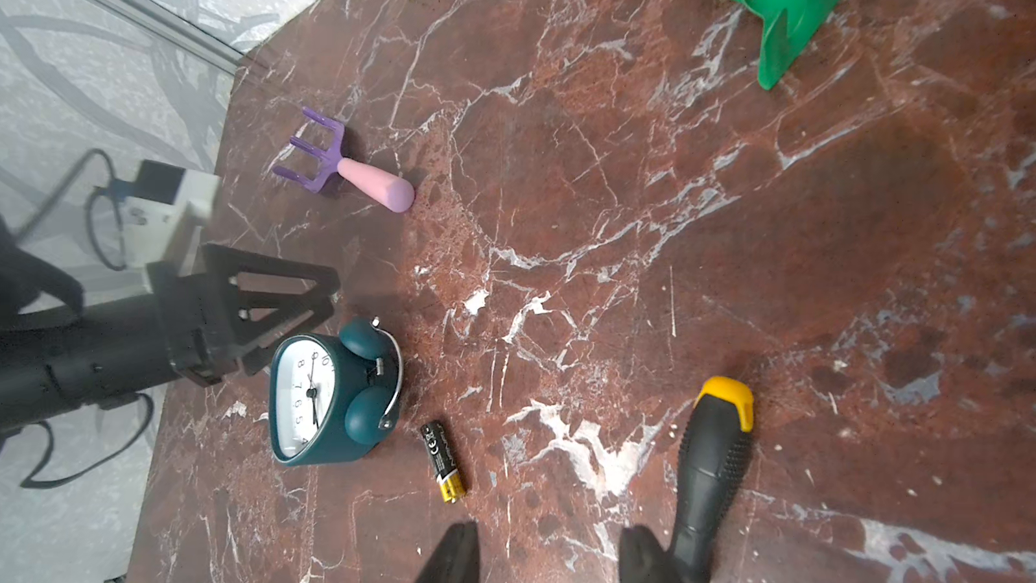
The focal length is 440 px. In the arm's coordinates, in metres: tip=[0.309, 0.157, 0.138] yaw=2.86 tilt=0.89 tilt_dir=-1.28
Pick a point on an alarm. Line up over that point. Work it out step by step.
Alarm: at (336, 379)
Where the gripper would land: (695, 480)
Error right in the picture ~ -0.223 m
Error up in the picture ~ 0.044 m
Picture right, in the arm's axes = (cos(yaw), sin(yaw)) = (cos(2.86), sin(2.86)) = (-0.961, 0.278)
Picture up, in the arm's axes = (-sin(yaw), cos(yaw)) = (-0.278, -0.961)
Move = error right * picture right + error up * picture up = -0.223 * (-0.961, 0.278) + 0.044 * (-0.278, -0.961) = (0.202, -0.104) m
Goal = tip + move = (0.309, 0.157) + (0.202, -0.104) = (0.511, 0.053) m
Distance to move = sqrt(0.202**2 + (-0.104)**2) = 0.227 m
Already lined up (within 0.02 m)? 0.227 >= 0.02, so no
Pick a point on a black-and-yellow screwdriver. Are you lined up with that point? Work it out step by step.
Black-and-yellow screwdriver: at (712, 460)
Where the gripper would land: (695, 480)
Error right in the picture ~ 0.008 m
Error up in the picture ~ 0.008 m
Picture right, in the arm's axes = (cos(yaw), sin(yaw)) = (cos(2.86), sin(2.86)) = (-0.961, 0.278)
Picture up, in the arm's axes = (-sin(yaw), cos(yaw)) = (-0.278, -0.961)
Move = error right * picture right + error up * picture up = 0.008 * (-0.961, 0.278) + 0.008 * (-0.278, -0.961) = (-0.010, -0.005) m
Goal = tip + move = (0.309, 0.157) + (-0.010, -0.005) = (0.299, 0.152) m
Distance to move = sqrt((-0.010)**2 + (-0.005)**2) = 0.011 m
Lined up (within 0.02 m)? 0.011 < 0.02, so yes
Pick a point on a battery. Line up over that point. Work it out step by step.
Battery: at (432, 430)
Where the gripper would land: (695, 480)
Error right in the picture ~ -0.172 m
Error up in the picture ~ 0.014 m
Picture right, in the arm's axes = (cos(yaw), sin(yaw)) = (cos(2.86), sin(2.86)) = (-0.961, 0.278)
Picture up, in the arm's axes = (-sin(yaw), cos(yaw)) = (-0.278, -0.961)
Move = error right * picture right + error up * picture up = -0.172 * (-0.961, 0.278) + 0.014 * (-0.278, -0.961) = (0.161, -0.061) m
Goal = tip + move = (0.309, 0.157) + (0.161, -0.061) = (0.470, 0.096) m
Distance to move = sqrt(0.161**2 + (-0.061)**2) = 0.172 m
Already lined up (within 0.02 m)? 0.172 >= 0.02, so no
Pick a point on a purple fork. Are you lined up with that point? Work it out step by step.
Purple fork: at (328, 157)
Where the gripper would land: (695, 480)
Error right in the picture ~ -0.340 m
Error up in the picture ~ 0.250 m
Picture right, in the arm's axes = (cos(yaw), sin(yaw)) = (cos(2.86), sin(2.86)) = (-0.961, 0.278)
Picture up, in the arm's axes = (-sin(yaw), cos(yaw)) = (-0.278, -0.961)
Move = error right * picture right + error up * picture up = -0.340 * (-0.961, 0.278) + 0.250 * (-0.278, -0.961) = (0.257, -0.335) m
Goal = tip + move = (0.309, 0.157) + (0.257, -0.335) = (0.566, -0.178) m
Distance to move = sqrt(0.257**2 + (-0.335)**2) = 0.422 m
Lined up (within 0.02 m)? 0.422 >= 0.02, so no
